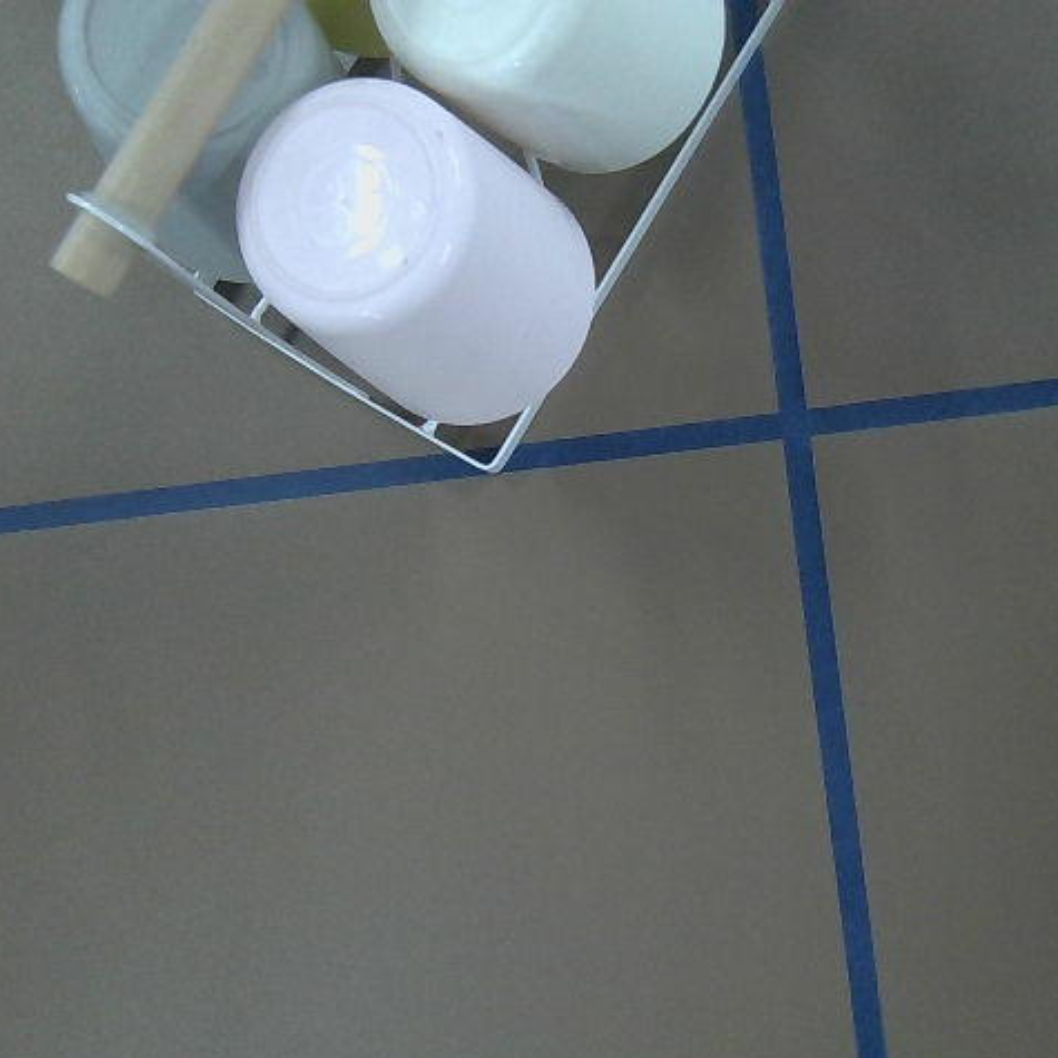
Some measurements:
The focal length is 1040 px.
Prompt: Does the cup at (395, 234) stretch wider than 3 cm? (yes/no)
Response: yes

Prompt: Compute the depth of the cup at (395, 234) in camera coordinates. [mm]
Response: ~228 mm

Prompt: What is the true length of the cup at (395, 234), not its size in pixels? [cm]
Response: ~9.9 cm

